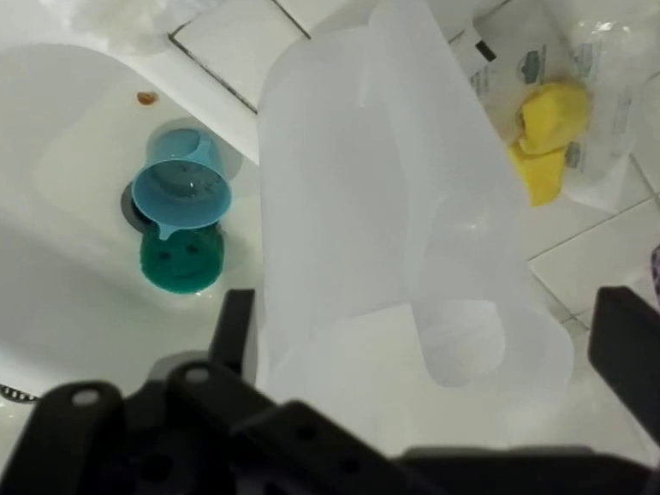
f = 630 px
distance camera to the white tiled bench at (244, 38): 14 inches.
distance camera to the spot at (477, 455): 4 inches.
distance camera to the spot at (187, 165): 26 inches.
